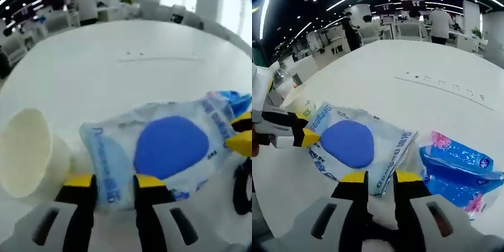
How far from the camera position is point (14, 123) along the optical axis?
0.07 meters

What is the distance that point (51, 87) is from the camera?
0.695ft

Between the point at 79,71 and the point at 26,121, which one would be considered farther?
the point at 79,71

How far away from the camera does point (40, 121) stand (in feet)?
0.26

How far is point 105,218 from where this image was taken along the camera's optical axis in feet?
0.34

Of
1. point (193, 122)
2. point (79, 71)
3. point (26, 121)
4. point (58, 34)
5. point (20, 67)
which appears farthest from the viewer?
point (58, 34)

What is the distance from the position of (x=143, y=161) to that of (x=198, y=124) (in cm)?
10.0

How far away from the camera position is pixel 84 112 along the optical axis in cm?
17.6

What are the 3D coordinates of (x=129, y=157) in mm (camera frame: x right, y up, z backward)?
(4, -35, -132)

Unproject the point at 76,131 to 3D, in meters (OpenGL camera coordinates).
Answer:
(-0.070, -0.008, -0.159)

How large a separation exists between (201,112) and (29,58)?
0.64 m

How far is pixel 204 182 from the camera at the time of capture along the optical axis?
121 mm

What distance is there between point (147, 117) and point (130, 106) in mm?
37

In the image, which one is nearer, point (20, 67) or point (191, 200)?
point (191, 200)

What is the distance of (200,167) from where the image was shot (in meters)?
0.13

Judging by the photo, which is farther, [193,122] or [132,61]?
[132,61]

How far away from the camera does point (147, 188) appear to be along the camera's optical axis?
80 mm

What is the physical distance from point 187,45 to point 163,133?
1.412 ft

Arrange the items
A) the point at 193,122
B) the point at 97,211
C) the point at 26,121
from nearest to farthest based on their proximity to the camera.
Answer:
the point at 26,121 → the point at 97,211 → the point at 193,122

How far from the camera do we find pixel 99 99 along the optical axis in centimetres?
18.8

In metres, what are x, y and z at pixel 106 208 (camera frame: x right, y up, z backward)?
(-0.018, -0.090, -0.105)

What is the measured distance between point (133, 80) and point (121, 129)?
4.50 inches

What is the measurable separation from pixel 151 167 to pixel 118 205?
0.181ft
